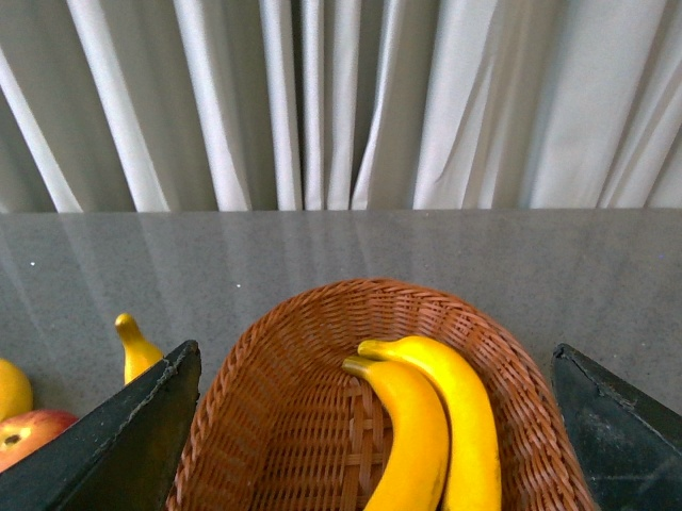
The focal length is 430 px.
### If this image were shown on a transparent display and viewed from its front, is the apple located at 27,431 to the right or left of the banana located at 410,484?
left

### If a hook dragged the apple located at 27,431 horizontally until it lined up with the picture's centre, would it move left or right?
right

